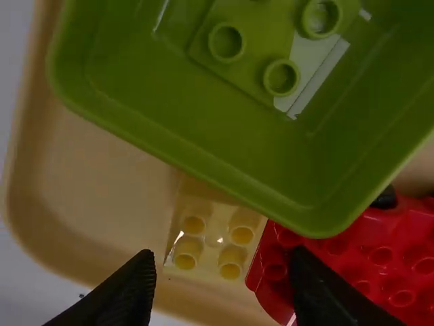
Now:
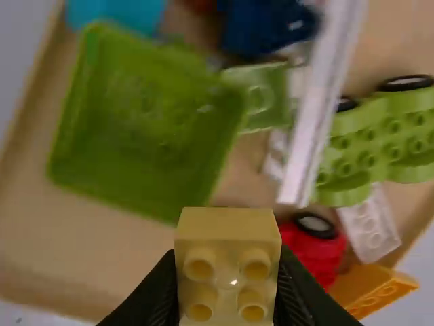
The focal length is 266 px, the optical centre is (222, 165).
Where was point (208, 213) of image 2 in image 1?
moved
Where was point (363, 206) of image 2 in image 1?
out of view
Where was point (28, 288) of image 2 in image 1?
[90, 261]
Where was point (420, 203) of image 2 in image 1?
out of view
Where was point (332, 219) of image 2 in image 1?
out of view
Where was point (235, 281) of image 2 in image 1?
moved
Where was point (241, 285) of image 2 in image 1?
moved
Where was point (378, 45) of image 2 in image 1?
out of view
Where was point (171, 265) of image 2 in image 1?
on the gripper
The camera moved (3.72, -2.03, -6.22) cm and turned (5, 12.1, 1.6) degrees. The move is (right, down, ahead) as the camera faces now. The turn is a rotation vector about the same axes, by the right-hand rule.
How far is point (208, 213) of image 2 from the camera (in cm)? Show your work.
Match in image 1: it moved, so can't triangulate
Depth ≈ 9.1 cm
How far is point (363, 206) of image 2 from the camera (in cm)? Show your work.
Match in image 1: out of view, so can't triangulate
Depth ≈ 17.9 cm
